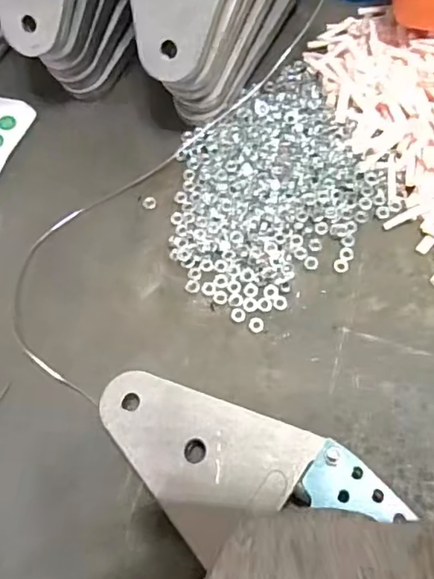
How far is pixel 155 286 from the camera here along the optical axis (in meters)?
0.279

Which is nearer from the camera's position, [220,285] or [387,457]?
[387,457]

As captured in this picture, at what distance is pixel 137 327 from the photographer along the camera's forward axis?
0.898 ft

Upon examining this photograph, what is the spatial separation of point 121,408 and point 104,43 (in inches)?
7.75

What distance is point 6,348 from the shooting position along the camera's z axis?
27.6 centimetres

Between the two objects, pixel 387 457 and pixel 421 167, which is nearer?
pixel 387 457

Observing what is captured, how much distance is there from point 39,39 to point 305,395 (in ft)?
0.696

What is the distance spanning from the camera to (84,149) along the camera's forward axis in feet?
1.009

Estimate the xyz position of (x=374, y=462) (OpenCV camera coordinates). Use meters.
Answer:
(0.069, 0.075, 0.244)

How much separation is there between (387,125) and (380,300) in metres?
0.093

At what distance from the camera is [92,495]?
0.823ft

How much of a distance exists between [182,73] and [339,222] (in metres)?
0.106

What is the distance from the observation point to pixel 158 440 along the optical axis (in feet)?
0.789

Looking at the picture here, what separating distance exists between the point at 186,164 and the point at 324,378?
134mm

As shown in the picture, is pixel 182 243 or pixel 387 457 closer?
pixel 387 457

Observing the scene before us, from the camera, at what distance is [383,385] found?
0.834ft

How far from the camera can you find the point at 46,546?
0.246 meters

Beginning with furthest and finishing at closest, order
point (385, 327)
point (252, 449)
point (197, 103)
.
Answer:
point (197, 103) → point (385, 327) → point (252, 449)

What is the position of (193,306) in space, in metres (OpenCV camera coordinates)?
(-0.011, 0.008, 0.275)

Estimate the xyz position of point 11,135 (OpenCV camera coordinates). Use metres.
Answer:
(-0.114, -0.086, 0.311)

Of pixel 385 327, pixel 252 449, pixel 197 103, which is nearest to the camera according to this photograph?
pixel 252 449

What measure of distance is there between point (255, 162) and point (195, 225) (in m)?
0.046

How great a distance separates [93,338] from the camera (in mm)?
273
